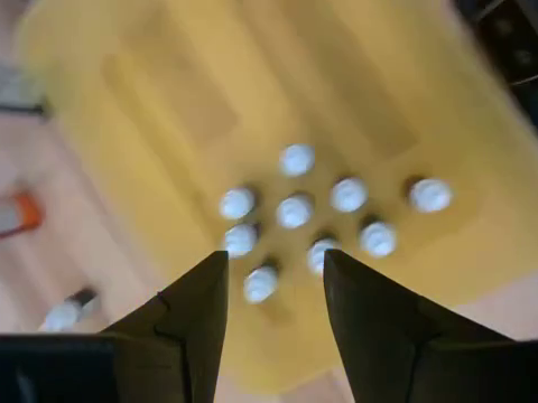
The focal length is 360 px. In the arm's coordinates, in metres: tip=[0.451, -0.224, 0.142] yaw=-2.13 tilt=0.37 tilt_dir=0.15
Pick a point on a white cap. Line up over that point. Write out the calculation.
White cap: at (430, 191)
Going straight down, the gripper lands at: (313, 219)
Offset right in the picture ≈ 0.064 m
Offset up in the picture ≈ 0.020 m
Picture right, in the arm's axes = (cos(yaw), sin(yaw)) = (cos(-2.13), sin(-2.13)) = (-0.531, -0.848)
Picture up, in the arm's axes = (-sin(yaw), cos(yaw)) = (0.848, -0.531)
Move = offset right × picture right + offset up × picture up = 0.064 × (-0.531, -0.848) + 0.020 × (0.848, -0.531) = (-0.017, -0.065) m
New position = tip + move = (0.451, -0.224) + (-0.017, -0.065) = (0.434, -0.289) m
Length of the move = √((-0.017)² + (-0.065)²) = 0.067 m
Lined up to begin with (within 0.02 m)? 0.067 ≥ 0.02, so no
